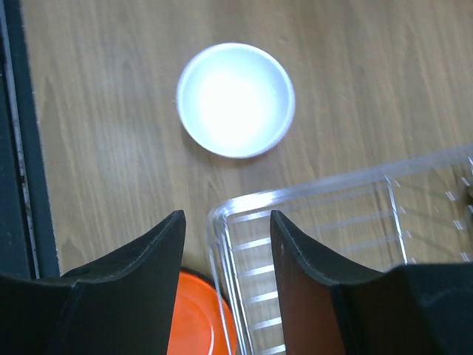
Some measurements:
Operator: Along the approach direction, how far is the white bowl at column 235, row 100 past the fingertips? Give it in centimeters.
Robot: 21.0 centimeters
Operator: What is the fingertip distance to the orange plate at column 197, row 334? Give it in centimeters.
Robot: 22.6 centimeters
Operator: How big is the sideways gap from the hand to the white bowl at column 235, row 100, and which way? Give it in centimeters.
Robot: Right by 0.4 centimeters
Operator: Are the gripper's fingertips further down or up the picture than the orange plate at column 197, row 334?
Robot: Up
